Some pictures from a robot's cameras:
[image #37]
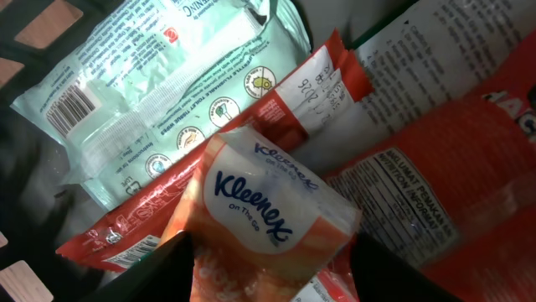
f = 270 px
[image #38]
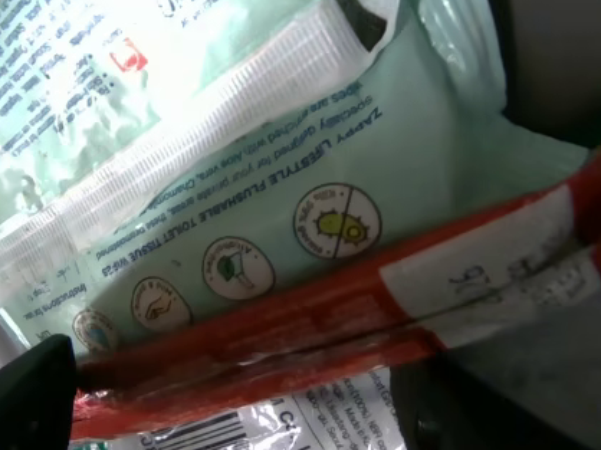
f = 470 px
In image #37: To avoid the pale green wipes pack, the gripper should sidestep right.
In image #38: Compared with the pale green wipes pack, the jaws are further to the left in the image.
